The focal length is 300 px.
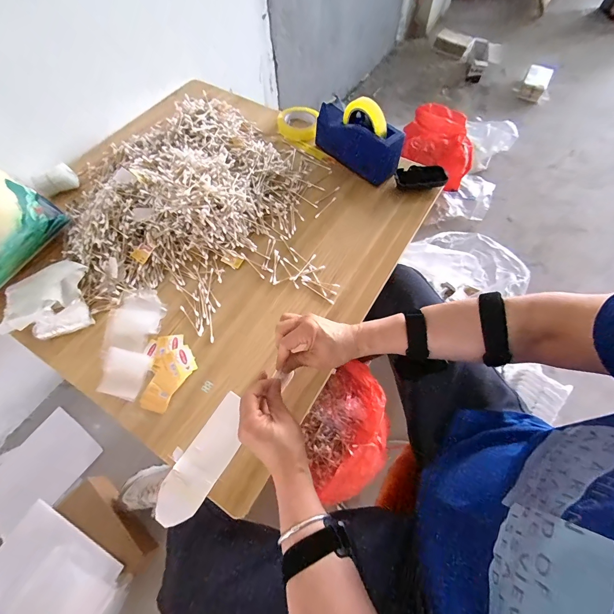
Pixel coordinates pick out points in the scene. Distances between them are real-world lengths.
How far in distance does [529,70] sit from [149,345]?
7.809ft

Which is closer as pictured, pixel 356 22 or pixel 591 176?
pixel 591 176

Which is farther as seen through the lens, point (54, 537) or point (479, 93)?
point (479, 93)

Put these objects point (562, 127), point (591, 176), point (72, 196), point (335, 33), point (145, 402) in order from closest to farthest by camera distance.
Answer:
point (145, 402) → point (72, 196) → point (591, 176) → point (562, 127) → point (335, 33)

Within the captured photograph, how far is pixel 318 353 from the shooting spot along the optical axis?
408 mm

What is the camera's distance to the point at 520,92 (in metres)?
1.72

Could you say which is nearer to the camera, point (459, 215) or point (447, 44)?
point (459, 215)

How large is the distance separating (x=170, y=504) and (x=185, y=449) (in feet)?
0.24

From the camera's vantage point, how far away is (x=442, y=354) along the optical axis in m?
0.39

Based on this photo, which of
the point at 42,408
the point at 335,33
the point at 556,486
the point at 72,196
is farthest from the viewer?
the point at 335,33

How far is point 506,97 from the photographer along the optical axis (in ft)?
5.76

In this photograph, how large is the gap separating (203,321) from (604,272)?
4.878ft

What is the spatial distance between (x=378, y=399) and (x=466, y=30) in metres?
2.54

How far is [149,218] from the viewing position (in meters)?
0.61

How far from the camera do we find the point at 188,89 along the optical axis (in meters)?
0.86

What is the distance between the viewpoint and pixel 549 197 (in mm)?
1331

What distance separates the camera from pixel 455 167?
54.16 inches

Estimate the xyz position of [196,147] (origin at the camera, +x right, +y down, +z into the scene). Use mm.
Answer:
(-262, -378, 713)

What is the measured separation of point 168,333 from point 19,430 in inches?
46.54

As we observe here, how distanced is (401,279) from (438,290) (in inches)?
23.33

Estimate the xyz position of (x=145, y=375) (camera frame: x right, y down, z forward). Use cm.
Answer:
(-28.0, 11.8, 52.1)

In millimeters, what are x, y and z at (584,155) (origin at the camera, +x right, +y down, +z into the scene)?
(1289, -703, 1400)

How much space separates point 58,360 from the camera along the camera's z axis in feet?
1.80
